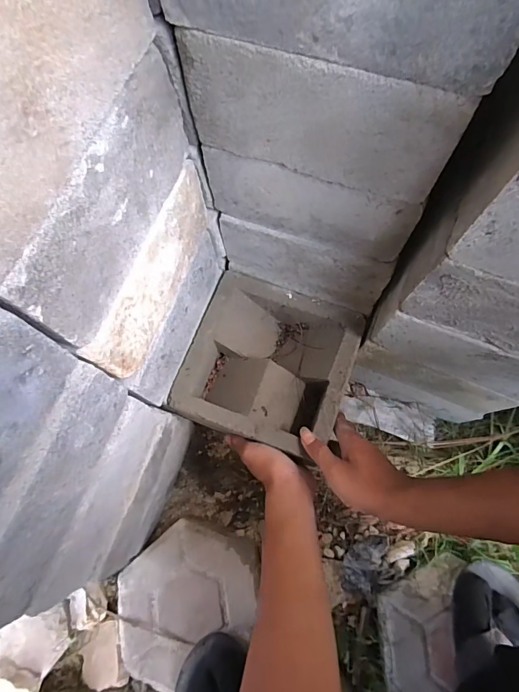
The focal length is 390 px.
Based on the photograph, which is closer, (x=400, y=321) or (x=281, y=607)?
(x=281, y=607)

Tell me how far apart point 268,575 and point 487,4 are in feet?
1.417

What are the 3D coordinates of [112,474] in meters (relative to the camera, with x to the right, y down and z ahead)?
(-0.147, 0.129, 0.395)

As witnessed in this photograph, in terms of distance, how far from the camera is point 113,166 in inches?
10.02

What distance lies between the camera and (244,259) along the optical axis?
0.516 meters

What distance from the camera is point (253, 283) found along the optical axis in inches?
20.87

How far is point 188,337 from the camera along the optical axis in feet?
1.644

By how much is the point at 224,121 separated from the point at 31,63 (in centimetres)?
15.7

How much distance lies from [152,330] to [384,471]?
267mm

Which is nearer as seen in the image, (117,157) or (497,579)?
(117,157)

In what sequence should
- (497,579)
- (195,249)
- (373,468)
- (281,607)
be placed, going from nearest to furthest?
(281,607) → (373,468) → (195,249) → (497,579)

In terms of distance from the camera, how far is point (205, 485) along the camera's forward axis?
0.645 metres

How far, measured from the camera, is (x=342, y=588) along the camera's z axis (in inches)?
22.13

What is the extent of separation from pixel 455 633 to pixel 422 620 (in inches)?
1.56

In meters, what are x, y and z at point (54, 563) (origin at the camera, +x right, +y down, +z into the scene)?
(-0.178, 0.189, 0.342)

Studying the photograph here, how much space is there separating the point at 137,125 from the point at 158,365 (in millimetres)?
237

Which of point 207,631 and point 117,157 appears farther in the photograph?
point 207,631

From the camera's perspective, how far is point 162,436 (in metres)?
0.495

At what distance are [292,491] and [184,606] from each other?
267 millimetres

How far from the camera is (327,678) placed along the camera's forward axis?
0.317m

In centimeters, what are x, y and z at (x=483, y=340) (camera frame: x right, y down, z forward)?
(21.5, -0.5, 37.7)

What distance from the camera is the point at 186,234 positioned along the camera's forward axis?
394 millimetres

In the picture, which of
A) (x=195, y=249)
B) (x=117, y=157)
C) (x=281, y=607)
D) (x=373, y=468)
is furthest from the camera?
(x=195, y=249)
